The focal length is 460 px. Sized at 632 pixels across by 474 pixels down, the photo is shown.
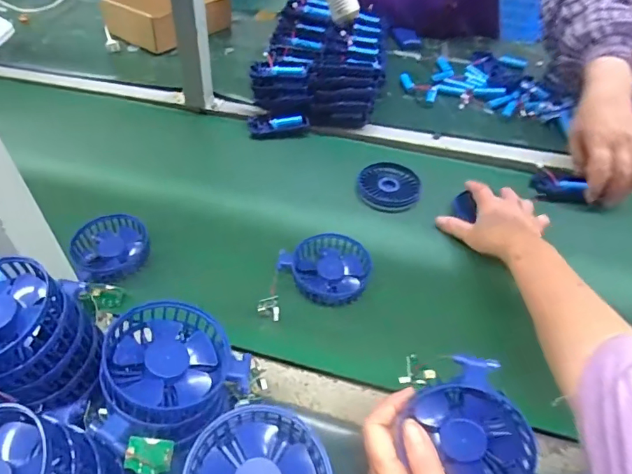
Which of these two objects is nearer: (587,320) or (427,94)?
(587,320)

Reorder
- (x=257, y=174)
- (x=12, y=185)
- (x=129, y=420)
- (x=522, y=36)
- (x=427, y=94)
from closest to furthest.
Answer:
(x=129, y=420)
(x=12, y=185)
(x=257, y=174)
(x=427, y=94)
(x=522, y=36)

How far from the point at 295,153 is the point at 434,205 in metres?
0.227

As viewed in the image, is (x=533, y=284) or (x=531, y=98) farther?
(x=531, y=98)

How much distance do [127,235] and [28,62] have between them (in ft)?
1.687

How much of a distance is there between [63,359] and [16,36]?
85.6 cm

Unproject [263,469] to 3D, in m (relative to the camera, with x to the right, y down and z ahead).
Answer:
(-0.033, 0.146, 0.285)

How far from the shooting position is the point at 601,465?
320 mm

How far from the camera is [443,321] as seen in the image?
548 millimetres

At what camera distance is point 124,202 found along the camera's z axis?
59.2 centimetres

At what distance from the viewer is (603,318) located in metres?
0.410

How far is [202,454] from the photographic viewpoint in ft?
0.947

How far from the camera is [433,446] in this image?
0.338 metres

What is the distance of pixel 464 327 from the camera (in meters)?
0.536

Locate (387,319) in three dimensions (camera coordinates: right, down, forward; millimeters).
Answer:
(85, 100, 563)

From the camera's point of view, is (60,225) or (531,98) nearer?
(60,225)

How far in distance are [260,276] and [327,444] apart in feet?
0.745

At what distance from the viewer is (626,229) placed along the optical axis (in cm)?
64.8

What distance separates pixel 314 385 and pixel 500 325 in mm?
222

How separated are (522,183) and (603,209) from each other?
10.3 cm

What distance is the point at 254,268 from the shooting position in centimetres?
56.6

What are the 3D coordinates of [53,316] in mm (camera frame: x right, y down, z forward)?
(-195, 59, 324)

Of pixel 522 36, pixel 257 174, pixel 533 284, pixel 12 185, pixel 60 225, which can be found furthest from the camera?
pixel 522 36
